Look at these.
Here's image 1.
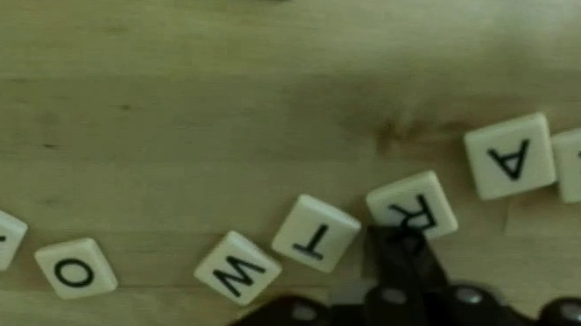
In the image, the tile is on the right.
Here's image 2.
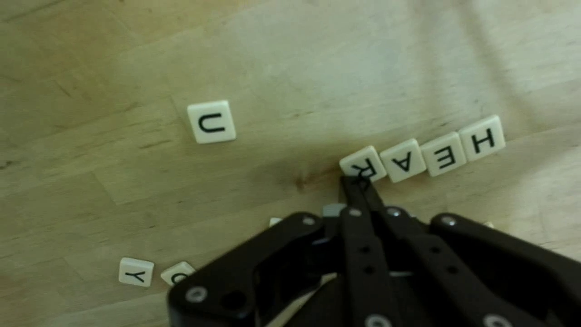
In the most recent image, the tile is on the right.
